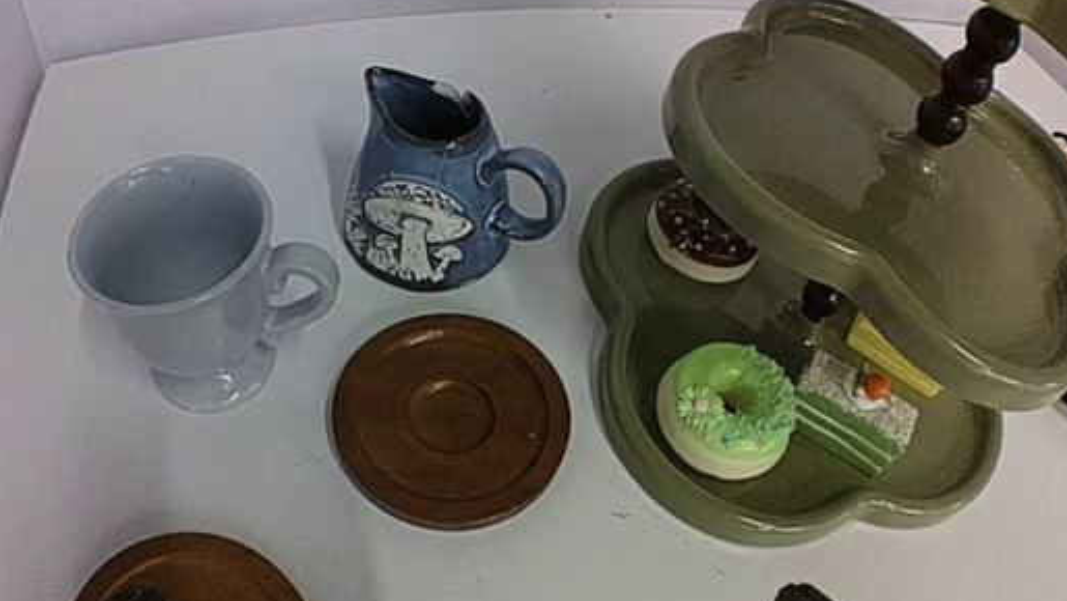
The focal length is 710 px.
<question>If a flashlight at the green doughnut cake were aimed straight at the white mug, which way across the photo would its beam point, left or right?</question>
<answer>left</answer>
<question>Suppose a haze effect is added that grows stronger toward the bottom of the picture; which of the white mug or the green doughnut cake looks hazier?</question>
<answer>the green doughnut cake</answer>
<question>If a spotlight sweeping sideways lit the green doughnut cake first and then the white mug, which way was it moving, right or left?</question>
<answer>left</answer>
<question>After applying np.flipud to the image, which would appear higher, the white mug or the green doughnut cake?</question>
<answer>the green doughnut cake</answer>
